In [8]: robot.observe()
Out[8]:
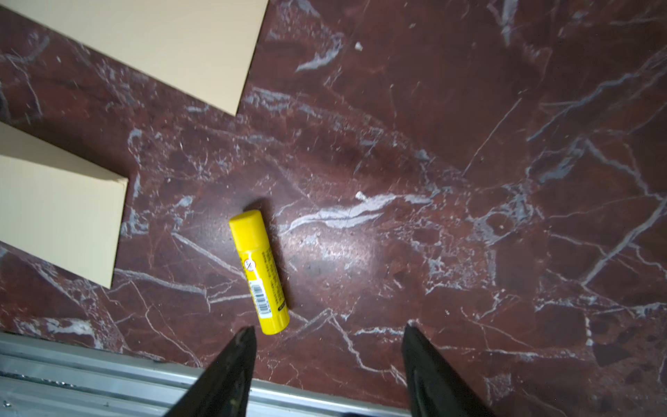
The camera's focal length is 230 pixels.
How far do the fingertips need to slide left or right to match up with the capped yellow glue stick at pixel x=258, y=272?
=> 2.2 in to the left.
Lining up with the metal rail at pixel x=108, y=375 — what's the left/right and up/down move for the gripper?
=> 9.6 in to the left and 7.3 in down to line up with the metal rail at pixel x=108, y=375.
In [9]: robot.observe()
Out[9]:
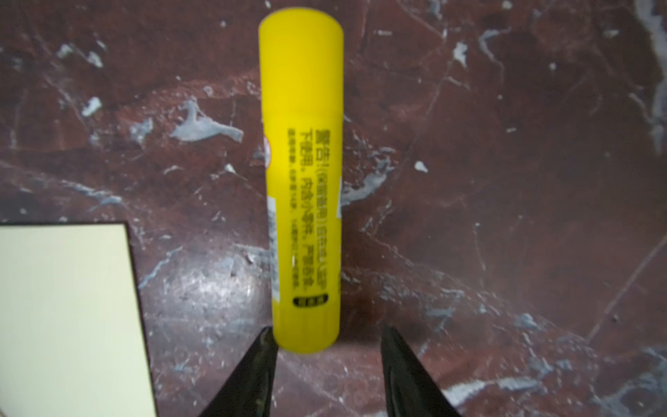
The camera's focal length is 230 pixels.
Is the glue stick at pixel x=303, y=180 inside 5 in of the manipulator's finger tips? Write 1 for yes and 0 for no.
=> 1
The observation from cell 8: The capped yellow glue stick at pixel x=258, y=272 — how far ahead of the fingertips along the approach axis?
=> About 3.2 in.
